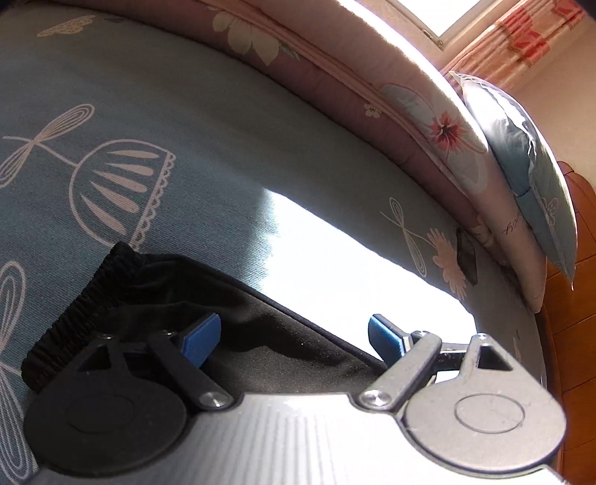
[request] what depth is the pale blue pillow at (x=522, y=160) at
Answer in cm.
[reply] About 42.3 cm.
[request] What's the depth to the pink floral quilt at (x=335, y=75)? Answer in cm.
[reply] About 41.4 cm.
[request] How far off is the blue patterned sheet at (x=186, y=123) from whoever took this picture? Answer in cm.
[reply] About 24.2 cm.
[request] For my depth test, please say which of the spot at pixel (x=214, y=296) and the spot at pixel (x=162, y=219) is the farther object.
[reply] The spot at pixel (x=162, y=219).
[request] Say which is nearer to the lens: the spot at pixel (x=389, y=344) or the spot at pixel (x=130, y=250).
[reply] The spot at pixel (x=389, y=344).
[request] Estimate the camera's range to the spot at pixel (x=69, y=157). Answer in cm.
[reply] About 15.2 cm.
